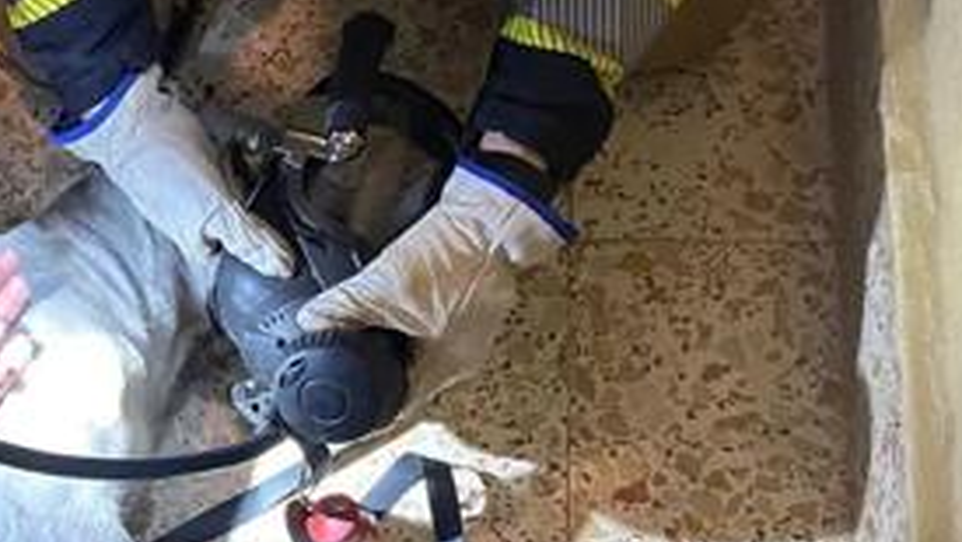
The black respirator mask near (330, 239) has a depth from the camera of 210.9 centimeters.
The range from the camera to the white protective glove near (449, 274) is 205.6 centimeters.
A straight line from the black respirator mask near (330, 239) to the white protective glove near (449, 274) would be 8.5 centimeters long.
